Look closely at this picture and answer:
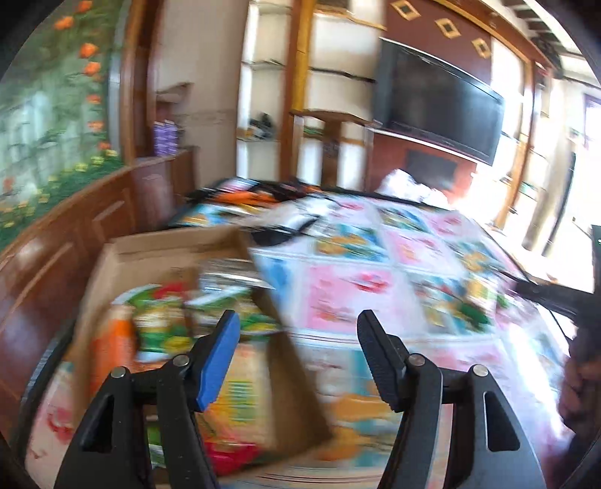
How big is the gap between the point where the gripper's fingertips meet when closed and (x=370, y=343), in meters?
0.052

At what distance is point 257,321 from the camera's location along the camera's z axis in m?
0.183

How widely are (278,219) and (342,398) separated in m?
0.290

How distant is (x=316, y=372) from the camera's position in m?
0.197

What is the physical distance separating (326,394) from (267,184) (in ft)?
1.553

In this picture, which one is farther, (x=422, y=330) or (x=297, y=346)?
(x=422, y=330)

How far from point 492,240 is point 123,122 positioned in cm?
164.1

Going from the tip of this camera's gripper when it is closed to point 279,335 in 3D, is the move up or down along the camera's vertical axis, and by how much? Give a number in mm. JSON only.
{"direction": "down", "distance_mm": 42}

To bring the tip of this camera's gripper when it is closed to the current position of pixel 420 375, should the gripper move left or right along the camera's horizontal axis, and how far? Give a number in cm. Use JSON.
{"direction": "right", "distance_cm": 4.0}

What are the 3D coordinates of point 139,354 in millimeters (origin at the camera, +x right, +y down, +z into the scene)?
(-131, 83, 143)

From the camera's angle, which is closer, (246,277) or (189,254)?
(246,277)

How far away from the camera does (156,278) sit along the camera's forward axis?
260 millimetres

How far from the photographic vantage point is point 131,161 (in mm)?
967

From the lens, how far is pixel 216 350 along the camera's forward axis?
0.264 ft

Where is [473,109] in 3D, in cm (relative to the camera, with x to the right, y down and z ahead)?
(130.7, -108.1, 110.3)

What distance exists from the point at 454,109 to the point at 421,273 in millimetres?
1616

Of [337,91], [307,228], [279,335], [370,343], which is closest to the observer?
[370,343]

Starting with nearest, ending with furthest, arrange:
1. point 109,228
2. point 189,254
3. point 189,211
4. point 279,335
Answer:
point 279,335 < point 189,254 < point 189,211 < point 109,228

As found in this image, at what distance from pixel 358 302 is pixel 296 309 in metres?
0.079

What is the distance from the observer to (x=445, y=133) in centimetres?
125.9

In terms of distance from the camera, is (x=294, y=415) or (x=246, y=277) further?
(x=246, y=277)

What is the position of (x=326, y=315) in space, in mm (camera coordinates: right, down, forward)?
(31, 72, 259)

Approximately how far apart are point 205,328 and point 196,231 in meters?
0.173

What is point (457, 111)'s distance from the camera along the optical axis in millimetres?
1142

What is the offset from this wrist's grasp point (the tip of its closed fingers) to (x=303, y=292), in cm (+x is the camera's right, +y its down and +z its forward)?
(0.6, 1.5, 15.9)

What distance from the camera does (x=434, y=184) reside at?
1582mm

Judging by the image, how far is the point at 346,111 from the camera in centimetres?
132.8
